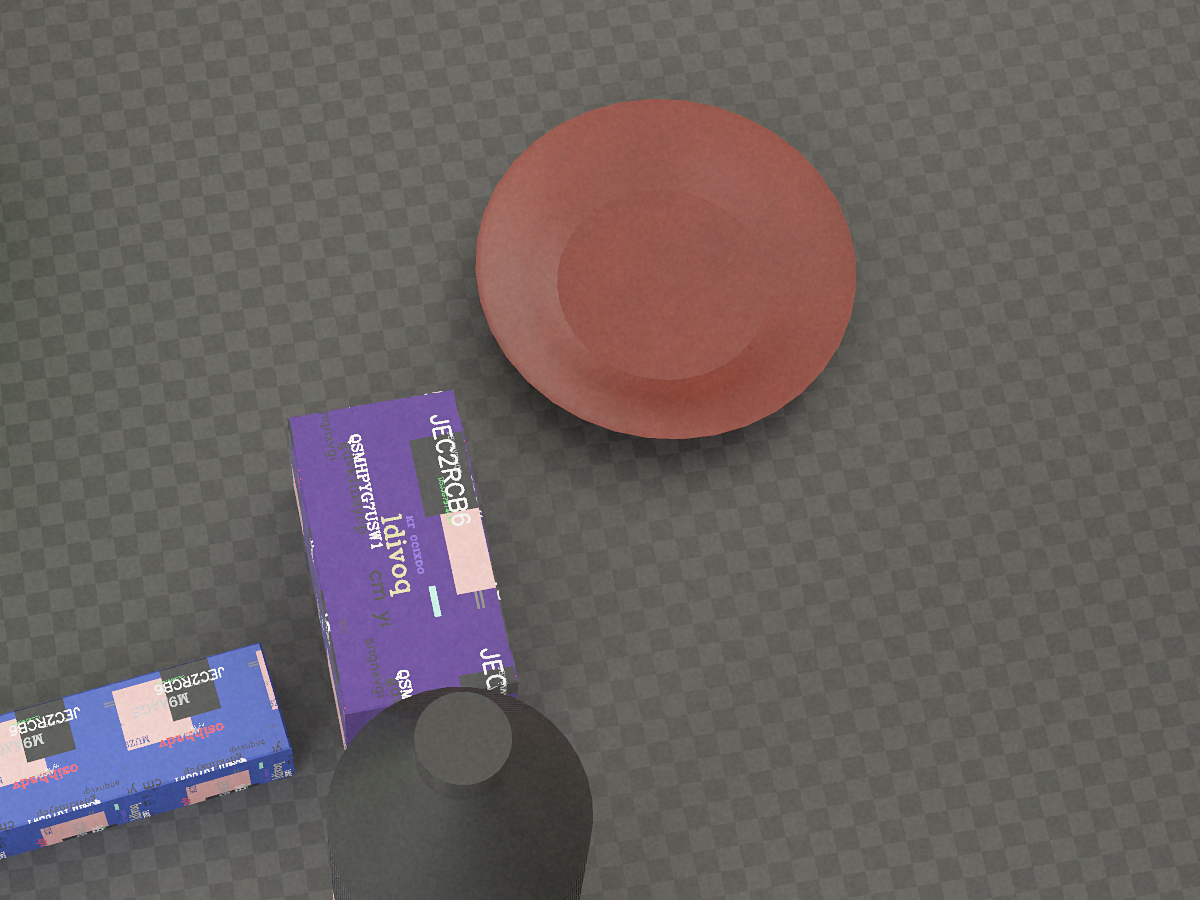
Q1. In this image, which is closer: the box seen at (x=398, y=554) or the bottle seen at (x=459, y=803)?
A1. the bottle

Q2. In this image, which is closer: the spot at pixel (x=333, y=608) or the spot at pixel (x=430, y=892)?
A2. the spot at pixel (x=430, y=892)

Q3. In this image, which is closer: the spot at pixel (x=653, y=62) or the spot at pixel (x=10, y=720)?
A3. the spot at pixel (x=10, y=720)

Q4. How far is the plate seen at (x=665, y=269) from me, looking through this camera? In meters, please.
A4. 1.33 m

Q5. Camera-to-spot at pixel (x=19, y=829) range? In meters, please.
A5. 1.19 m

